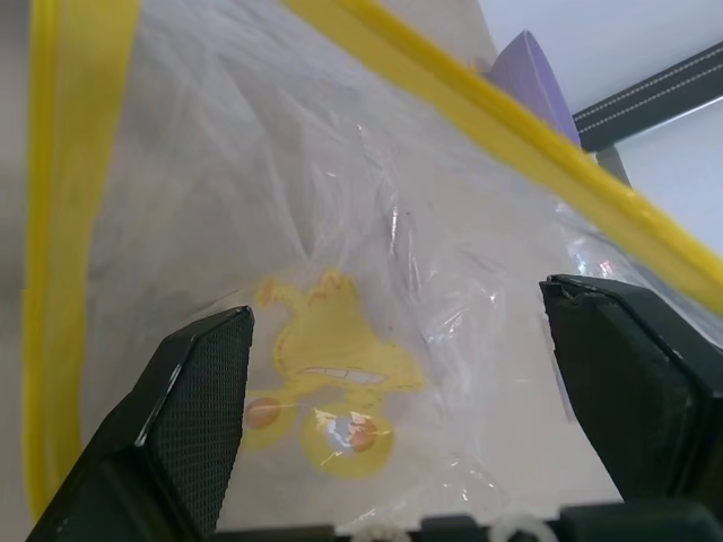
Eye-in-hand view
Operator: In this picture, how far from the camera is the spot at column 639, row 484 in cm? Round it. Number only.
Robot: 7
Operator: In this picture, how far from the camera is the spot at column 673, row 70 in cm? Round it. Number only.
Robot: 68
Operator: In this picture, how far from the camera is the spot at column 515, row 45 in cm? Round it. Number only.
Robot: 42
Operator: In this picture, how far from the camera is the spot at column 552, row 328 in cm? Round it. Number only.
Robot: 10
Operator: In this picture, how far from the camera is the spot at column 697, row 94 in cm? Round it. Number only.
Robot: 69
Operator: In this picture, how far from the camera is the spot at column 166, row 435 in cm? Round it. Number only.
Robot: 6
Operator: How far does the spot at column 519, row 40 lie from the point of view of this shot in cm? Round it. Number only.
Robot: 42
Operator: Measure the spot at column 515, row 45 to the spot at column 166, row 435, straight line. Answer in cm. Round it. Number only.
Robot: 46
